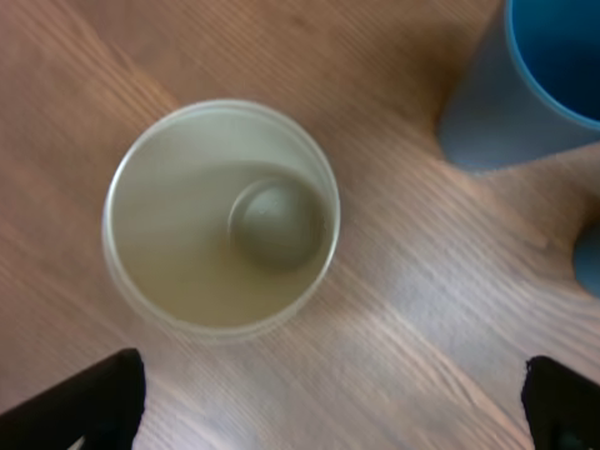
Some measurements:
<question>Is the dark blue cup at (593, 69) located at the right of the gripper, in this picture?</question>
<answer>yes</answer>
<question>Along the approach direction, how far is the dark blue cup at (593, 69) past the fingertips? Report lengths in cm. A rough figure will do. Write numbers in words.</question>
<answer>sixteen centimetres</answer>
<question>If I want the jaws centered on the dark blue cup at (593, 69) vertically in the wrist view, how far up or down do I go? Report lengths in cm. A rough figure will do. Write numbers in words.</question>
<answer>five centimetres up</answer>
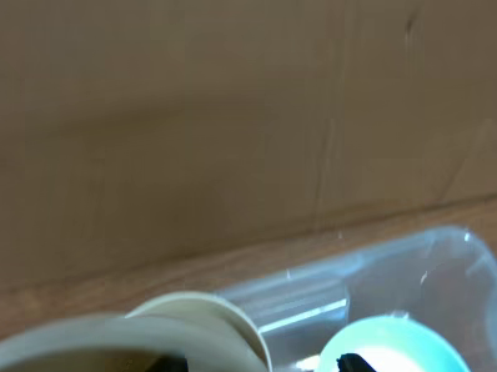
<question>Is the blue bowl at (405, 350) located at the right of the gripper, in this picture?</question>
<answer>yes</answer>
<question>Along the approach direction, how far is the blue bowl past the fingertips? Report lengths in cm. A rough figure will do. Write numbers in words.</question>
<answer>seventeen centimetres</answer>
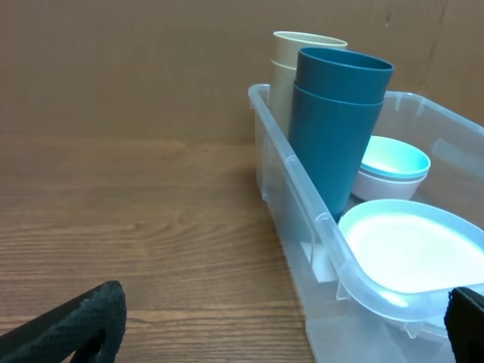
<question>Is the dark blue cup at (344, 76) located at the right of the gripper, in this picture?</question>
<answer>yes</answer>
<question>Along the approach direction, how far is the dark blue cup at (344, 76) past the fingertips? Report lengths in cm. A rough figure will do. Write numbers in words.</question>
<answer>twenty-one centimetres</answer>
